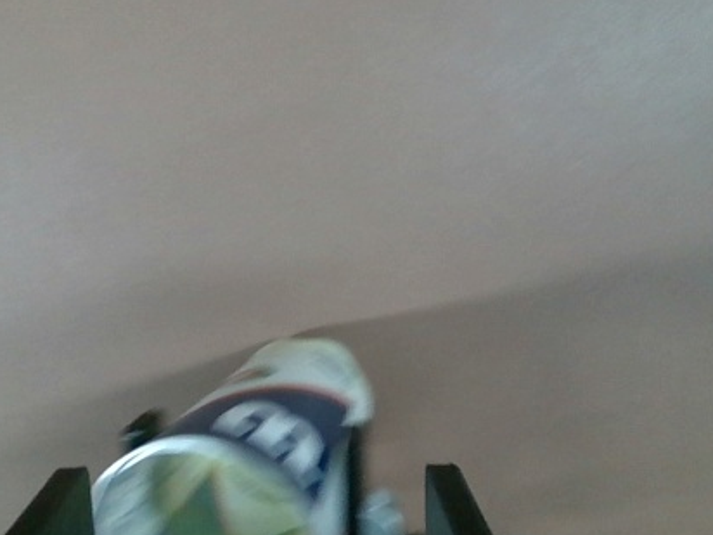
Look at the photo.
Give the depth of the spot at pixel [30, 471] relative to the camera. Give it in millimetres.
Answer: 422
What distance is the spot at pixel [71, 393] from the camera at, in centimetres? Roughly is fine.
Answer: 41
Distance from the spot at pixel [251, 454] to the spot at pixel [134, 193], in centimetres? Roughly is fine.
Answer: 24
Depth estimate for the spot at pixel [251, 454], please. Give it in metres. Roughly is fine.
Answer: 0.21
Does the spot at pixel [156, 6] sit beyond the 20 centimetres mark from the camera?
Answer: yep
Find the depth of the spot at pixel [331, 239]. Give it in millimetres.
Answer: 391
